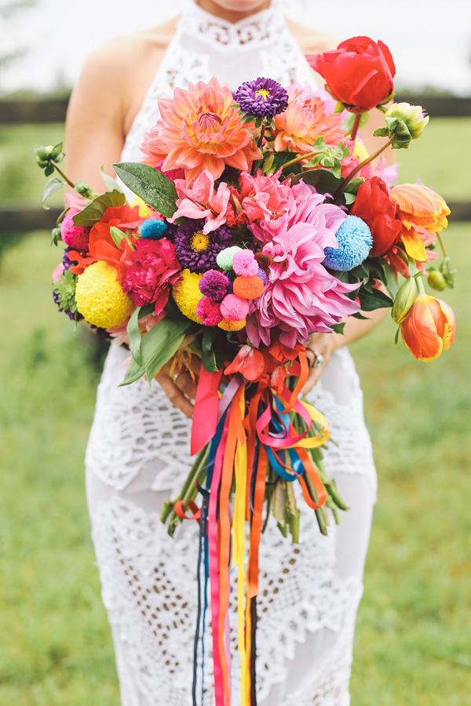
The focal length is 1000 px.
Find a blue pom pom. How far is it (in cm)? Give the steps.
Pixel: (349, 245)
Endpoints: (335, 269), (363, 220)
Apparent size = √((363 - 335)² + (269 - 220)²) = 56 px
Actual size ≈ 6.3 cm
Depth = focal length × actual size / apparent size = 1000 × 6.3 / 56 = 112.5 cm
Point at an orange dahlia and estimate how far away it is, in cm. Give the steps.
Pixel: (201, 132)
Endpoints: (146, 135), (253, 136)
Apparent size = √((253 - 146)² + (136 - 135)²) = 107 px
Actual size ≈ 12.0 cm
Depth = focal length × actual size / apparent size = 1000 × 12.0 / 107 = 112.1 cm
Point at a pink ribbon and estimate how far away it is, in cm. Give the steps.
Pixel: (205, 409)
Endpoints: (197, 453), (210, 373)
Apparent size = √((210 - 197)² + (453 - 373)²) = 81 px
Actual size ≈ 10.1 cm
Depth = focal length × actual size / apparent size = 1000 × 10.1 / 81 = 124.7 cm
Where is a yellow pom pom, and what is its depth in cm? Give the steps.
Pixel: (102, 296)
Endpoints: (88, 267), (116, 325)
Apparent size = √((116 - 88)² + (325 - 267)²) = 64 px
Actual size ≈ 7.5 cm
Depth = focal length × actual size / apparent size = 1000 × 7.5 / 64 = 117.2 cm
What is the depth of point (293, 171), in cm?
117.3
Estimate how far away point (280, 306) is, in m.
1.114
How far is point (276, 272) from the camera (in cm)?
110.3
